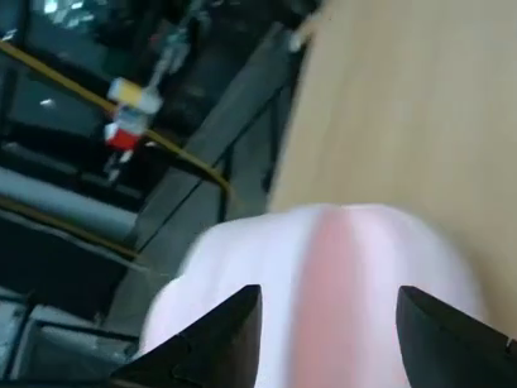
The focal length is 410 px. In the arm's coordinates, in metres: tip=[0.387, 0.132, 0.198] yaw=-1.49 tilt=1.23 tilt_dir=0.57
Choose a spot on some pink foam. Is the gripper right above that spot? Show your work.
Pink foam: pixel (321, 291)
Going straight down, the gripper lands at: (457, 347)
Error right in the image: about -0.016 m
Error up in the image: about 0.013 m
Image right, in the arm's axes = (cos(yaw), sin(yaw)) = (cos(-1.49), sin(-1.49)) = (0.081, -0.997)
Image up, in the arm's axes = (-sin(yaw), cos(yaw)) = (0.997, 0.081)
Move = error right * image right + error up * image up = -0.016 * (0.081, -0.997) + 0.013 * (0.997, 0.081) = (0.012, 0.017) m
Target = tip + move = (0.387, 0.132) + (0.012, 0.017) = (0.399, 0.149) m
Length of the move = sqrt(0.012^2 + 0.017^2) = 0.021 m
Lined up (within 0.02 m)? 0.021 >= 0.02, so no
